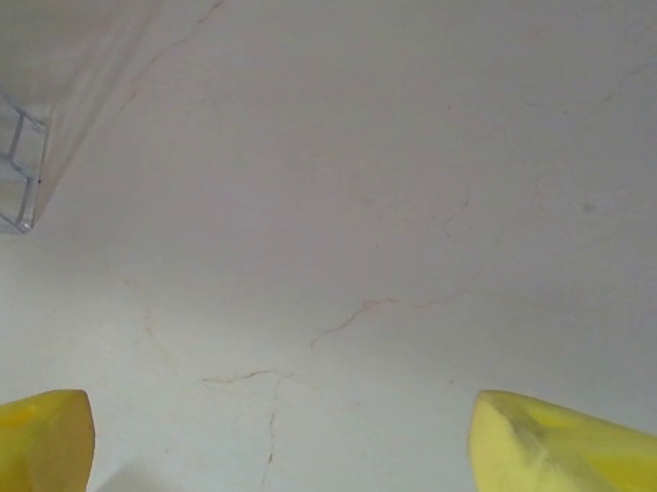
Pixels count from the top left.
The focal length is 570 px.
- the point at x=303, y=65 depth: 253 millimeters.
- the point at x=610, y=94 distance from lens: 211 millimeters.
- range to the point at x=72, y=42: 301 millimeters.
- distance from camera to the point at x=88, y=46: 297 millimeters.
- nearer to lens (the point at x=218, y=25 / the point at x=366, y=318): The point at x=366, y=318.
- the point at x=97, y=120 depth estimate: 289 millimeters.
